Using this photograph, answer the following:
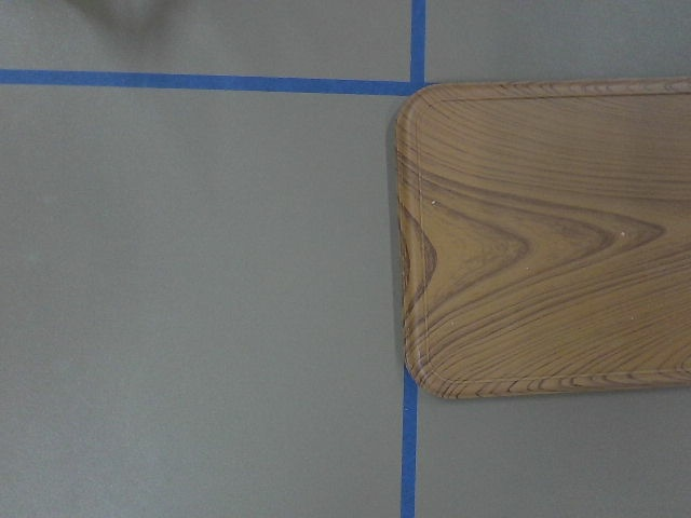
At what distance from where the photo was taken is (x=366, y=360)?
35.3cm

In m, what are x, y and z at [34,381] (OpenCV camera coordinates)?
(-0.216, 0.083, 0.346)

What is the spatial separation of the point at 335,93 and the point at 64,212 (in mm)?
205

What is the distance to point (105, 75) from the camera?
0.35m

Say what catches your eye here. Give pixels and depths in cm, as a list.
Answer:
- wooden board (550, 237): 34.4 cm

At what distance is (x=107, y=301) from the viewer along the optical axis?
347mm

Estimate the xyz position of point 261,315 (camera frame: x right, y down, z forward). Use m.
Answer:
(-0.059, 0.038, 0.351)

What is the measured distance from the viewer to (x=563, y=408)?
35.7 centimetres

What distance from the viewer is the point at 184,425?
1.146ft

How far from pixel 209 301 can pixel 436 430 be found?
0.18 meters

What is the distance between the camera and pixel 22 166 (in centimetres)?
34.4

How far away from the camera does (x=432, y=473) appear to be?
0.35m

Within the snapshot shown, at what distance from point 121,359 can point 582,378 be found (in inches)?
12.54

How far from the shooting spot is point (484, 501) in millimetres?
356

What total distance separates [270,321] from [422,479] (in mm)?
155
